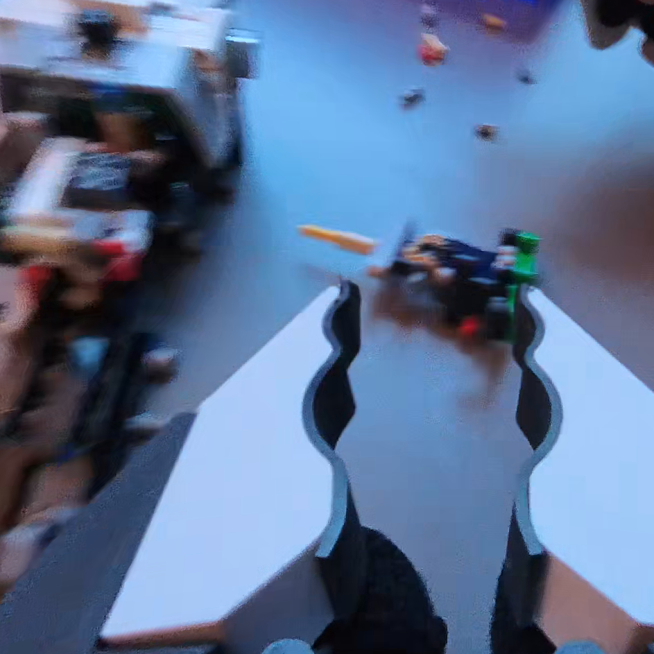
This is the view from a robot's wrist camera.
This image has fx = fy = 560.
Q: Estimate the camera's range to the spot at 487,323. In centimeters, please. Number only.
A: 21.1
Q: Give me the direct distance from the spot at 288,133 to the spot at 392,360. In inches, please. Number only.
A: 5.3
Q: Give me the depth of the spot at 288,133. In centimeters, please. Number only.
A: 28.6
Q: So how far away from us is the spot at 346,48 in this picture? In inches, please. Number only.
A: 13.0
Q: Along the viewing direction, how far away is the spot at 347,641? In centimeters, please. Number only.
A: 15.8
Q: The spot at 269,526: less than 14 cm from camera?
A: Yes.
